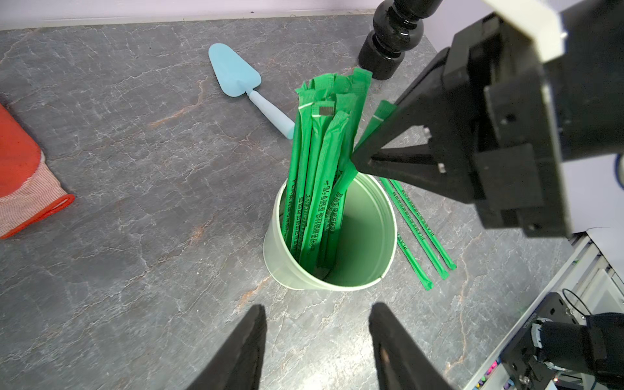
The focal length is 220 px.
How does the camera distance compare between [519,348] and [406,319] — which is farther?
[519,348]

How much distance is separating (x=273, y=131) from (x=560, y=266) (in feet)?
2.066

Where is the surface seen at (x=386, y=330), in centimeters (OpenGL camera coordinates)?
(2.5, -4.6, -7.7)

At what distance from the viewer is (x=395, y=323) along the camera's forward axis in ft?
0.264

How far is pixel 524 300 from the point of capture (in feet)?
1.301

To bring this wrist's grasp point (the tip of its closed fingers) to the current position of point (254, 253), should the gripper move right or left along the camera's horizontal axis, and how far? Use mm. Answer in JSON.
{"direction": "left", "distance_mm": 82}

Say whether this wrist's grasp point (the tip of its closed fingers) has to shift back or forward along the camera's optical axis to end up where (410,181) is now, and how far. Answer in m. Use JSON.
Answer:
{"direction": "forward", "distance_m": 0.030}

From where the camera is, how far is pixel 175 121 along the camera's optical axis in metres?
0.331

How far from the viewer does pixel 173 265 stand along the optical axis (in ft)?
0.878

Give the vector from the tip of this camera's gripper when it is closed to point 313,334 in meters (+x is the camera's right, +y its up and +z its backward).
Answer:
(-0.001, -0.122, -0.189)

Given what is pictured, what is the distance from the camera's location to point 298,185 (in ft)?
0.537

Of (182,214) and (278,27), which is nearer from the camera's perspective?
(182,214)

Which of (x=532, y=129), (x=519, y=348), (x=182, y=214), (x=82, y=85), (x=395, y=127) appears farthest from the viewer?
(x=519, y=348)

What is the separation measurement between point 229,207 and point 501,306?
47.8 centimetres

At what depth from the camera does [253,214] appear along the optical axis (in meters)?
0.315

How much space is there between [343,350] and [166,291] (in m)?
0.230

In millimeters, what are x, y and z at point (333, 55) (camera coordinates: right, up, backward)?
(41, 279, -479)

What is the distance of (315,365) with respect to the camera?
0.273 m

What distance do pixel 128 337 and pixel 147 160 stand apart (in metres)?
0.201

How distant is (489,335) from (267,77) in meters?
0.559

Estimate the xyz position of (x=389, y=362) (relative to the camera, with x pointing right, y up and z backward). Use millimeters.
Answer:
(26, -55, -76)

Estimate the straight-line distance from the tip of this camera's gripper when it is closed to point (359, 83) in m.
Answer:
0.123

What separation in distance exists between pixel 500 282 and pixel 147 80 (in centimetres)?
67.6

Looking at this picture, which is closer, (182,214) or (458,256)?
(182,214)

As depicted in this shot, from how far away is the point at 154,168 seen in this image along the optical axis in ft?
0.983

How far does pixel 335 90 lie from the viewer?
13.5 cm

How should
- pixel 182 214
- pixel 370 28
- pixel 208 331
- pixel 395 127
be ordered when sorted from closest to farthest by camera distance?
pixel 395 127 < pixel 208 331 < pixel 182 214 < pixel 370 28
